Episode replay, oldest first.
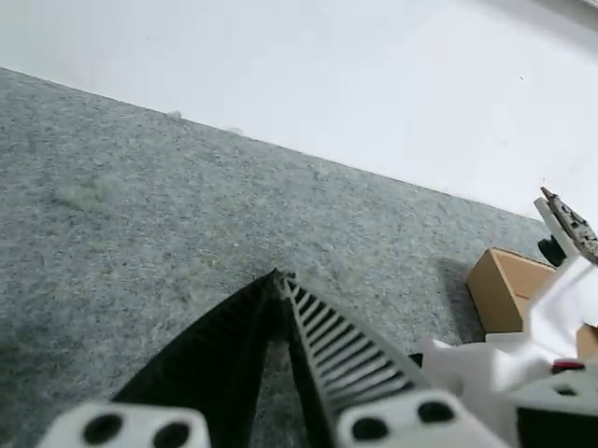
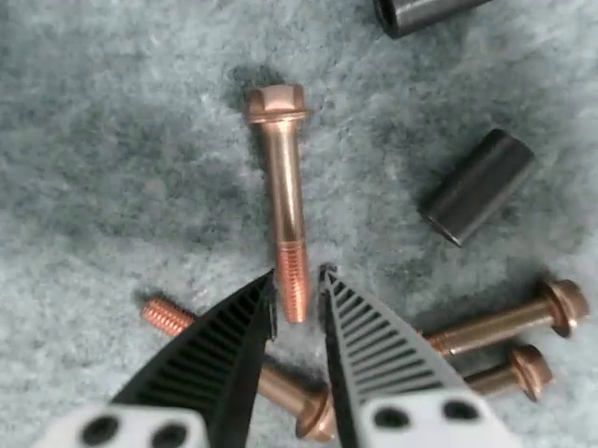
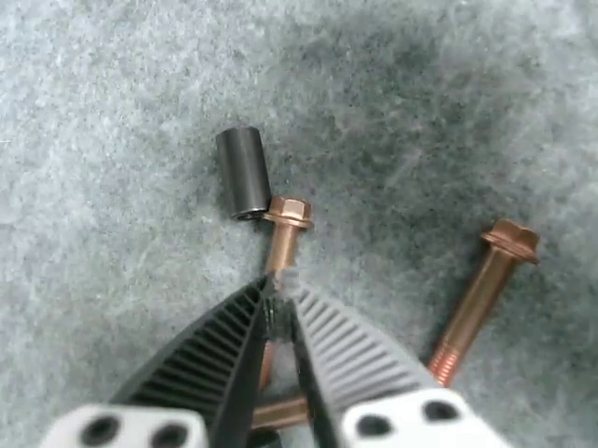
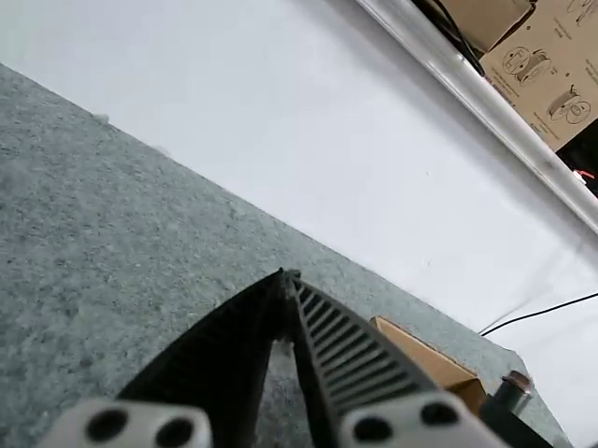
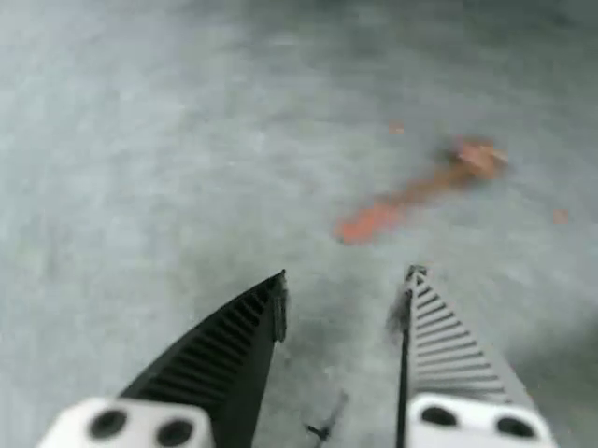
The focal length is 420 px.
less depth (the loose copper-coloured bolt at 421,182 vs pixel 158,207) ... loose copper-coloured bolt at 421,182
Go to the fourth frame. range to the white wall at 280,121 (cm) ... 44.9
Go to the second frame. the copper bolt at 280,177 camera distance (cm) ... 12.0
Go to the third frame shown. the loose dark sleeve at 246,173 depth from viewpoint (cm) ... 15.7
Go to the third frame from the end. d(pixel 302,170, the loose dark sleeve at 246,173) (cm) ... 2.2
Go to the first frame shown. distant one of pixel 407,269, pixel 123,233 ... pixel 407,269
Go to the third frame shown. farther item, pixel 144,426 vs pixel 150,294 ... pixel 150,294
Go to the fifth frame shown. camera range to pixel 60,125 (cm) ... 24.2
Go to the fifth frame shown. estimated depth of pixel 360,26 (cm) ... 17.0
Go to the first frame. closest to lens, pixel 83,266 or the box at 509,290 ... pixel 83,266
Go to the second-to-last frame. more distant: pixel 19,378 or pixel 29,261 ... pixel 29,261
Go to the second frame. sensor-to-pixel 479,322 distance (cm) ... 13.6
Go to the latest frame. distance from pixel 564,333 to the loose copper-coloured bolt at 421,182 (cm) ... 8.4
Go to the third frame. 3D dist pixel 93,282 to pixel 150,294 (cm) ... 2.9
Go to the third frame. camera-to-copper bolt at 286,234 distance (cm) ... 15.4
